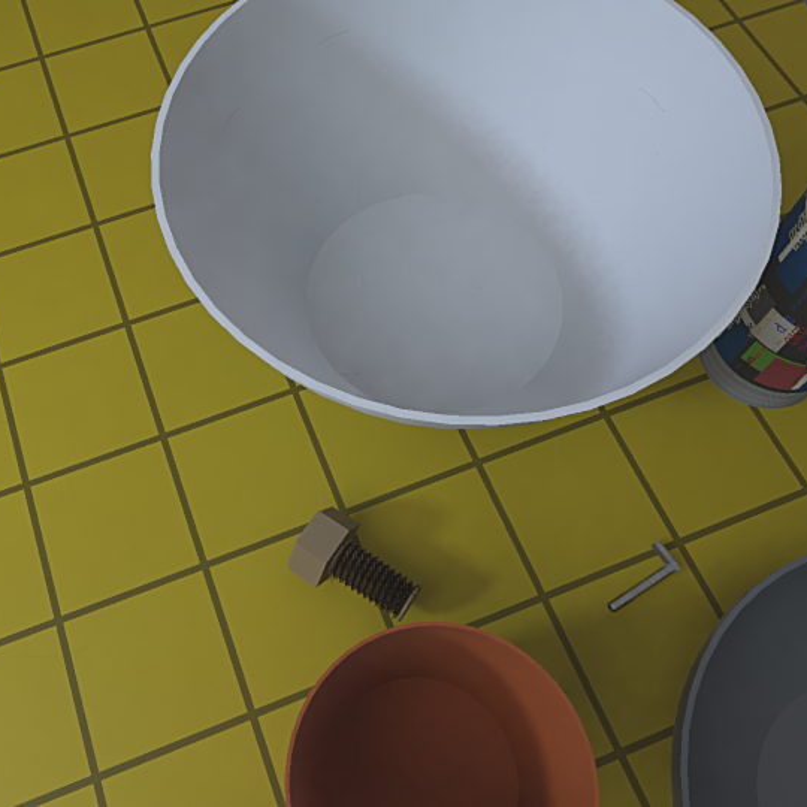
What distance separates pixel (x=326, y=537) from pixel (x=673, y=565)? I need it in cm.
~13.1 cm
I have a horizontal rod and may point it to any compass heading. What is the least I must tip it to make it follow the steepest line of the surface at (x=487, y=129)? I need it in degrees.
~64°
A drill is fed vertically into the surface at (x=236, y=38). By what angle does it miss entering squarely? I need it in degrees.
~71°
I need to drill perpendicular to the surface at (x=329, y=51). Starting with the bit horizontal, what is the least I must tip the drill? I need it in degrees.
~24°
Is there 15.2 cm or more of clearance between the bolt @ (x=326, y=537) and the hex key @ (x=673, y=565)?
no
